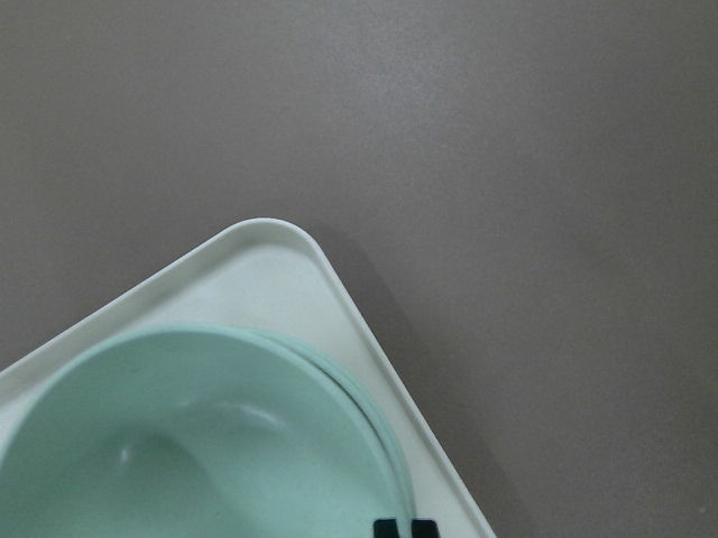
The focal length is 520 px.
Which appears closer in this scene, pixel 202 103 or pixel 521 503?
pixel 521 503

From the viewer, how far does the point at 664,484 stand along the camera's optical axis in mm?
216

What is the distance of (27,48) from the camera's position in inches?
11.60

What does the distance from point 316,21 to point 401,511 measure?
0.778 ft

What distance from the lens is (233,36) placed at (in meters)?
0.279

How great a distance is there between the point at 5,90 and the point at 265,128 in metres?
0.157

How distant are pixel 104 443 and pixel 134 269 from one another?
9.3cm

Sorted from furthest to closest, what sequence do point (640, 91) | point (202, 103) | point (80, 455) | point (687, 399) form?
point (202, 103) > point (640, 91) > point (687, 399) > point (80, 455)

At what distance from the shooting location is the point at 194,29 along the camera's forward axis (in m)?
0.282

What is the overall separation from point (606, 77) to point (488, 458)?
0.187m

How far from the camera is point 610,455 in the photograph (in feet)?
0.722

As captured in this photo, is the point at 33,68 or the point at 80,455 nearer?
the point at 80,455

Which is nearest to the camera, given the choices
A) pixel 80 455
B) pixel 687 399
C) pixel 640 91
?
pixel 80 455

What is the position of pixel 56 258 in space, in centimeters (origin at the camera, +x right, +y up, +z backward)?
(-15.8, 0.5, -26.9)

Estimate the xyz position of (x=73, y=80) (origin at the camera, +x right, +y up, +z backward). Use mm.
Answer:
(-159, 104, -287)

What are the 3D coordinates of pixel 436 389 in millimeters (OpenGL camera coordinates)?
(35, -55, -234)

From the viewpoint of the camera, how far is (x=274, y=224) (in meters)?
0.247

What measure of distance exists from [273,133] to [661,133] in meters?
0.186

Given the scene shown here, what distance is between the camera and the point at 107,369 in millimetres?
186

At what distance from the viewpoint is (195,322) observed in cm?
25.2

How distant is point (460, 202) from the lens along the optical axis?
247 mm

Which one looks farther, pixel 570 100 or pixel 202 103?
pixel 202 103

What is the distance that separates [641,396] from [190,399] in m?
0.189
